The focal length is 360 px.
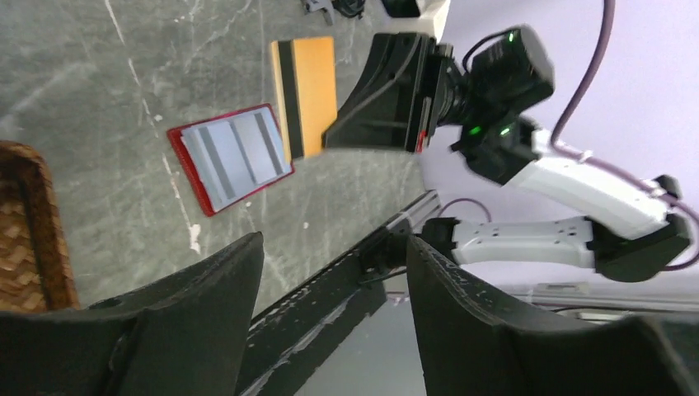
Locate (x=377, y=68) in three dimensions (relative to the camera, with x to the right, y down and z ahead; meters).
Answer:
(0.025, -0.116, 0.314)

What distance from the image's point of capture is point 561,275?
2.622 ft

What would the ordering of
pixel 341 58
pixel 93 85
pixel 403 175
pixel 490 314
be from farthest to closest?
1. pixel 403 175
2. pixel 341 58
3. pixel 93 85
4. pixel 490 314

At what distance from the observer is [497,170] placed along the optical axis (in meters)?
0.391

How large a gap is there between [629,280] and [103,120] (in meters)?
0.641

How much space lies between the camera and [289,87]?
9.98 inches

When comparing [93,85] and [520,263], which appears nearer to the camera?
[93,85]

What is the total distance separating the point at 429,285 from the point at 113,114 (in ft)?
1.185

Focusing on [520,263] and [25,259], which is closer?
[25,259]

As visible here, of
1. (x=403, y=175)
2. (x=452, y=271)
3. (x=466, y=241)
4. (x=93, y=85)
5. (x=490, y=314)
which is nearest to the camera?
(x=490, y=314)

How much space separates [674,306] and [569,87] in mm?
460

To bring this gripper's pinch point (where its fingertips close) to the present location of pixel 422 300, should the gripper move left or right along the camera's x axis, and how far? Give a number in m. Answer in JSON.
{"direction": "right", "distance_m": 0.029}

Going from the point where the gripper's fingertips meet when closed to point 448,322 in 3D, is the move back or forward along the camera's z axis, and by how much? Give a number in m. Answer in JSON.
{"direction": "back", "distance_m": 0.063}

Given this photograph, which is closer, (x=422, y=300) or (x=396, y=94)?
(x=422, y=300)

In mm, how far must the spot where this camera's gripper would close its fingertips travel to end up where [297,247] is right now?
374

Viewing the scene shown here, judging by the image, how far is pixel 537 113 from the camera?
2.409ft

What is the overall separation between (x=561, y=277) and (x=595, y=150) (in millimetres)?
291

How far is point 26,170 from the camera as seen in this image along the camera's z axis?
0.809ft

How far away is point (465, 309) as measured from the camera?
76 millimetres

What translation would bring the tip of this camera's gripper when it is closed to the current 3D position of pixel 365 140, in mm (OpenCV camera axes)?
(21, -70, 165)

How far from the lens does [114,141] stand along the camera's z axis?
1.108ft

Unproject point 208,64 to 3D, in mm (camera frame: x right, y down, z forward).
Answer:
(-170, -165, 431)

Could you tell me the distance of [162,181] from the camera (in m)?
0.371

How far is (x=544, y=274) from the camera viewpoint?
819 mm

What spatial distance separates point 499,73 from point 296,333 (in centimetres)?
40.3

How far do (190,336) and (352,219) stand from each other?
550 mm

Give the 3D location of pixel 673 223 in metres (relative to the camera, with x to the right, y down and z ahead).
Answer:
(0.368, 0.026, 0.399)
